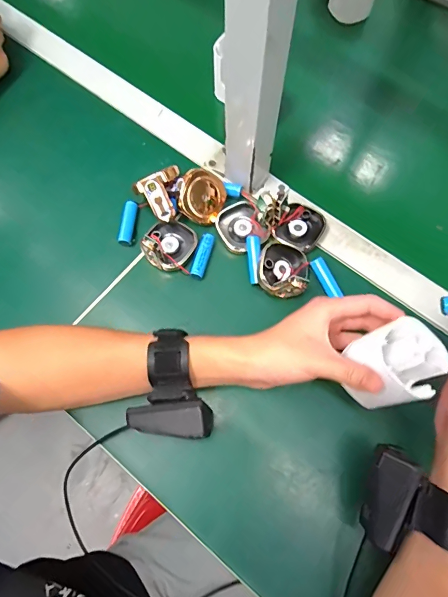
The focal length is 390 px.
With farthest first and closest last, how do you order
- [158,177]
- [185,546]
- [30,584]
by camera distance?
[185,546], [158,177], [30,584]

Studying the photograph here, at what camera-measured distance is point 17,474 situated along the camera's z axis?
1.053m

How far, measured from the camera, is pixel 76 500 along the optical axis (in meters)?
1.031

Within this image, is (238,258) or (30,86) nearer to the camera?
(238,258)

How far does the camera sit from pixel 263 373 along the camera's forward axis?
319mm

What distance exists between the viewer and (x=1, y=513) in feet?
3.353

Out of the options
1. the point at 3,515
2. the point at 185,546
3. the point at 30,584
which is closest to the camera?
the point at 30,584

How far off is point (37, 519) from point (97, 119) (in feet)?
3.458

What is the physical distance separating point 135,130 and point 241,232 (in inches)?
7.93

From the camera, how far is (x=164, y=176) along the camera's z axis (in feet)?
1.304

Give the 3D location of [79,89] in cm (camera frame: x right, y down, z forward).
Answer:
(-18.5, -26.8, 49.7)

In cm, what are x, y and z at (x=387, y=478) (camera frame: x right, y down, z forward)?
(12.2, 13.4, 28.9)

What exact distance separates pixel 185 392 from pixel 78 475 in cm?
90.0

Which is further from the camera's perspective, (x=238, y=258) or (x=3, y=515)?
(x=3, y=515)

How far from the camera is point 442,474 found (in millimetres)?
283

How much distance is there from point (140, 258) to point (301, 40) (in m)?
0.429

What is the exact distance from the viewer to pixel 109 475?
1048 mm

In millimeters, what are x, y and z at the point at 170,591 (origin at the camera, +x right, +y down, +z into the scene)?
(-60, 331, 439)

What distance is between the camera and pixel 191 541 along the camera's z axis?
49.1 cm

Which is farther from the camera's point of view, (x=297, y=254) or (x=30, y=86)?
(x=30, y=86)

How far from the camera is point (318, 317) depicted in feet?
1.066

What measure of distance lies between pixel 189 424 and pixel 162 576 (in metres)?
0.258

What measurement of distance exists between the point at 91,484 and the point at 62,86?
3.143ft
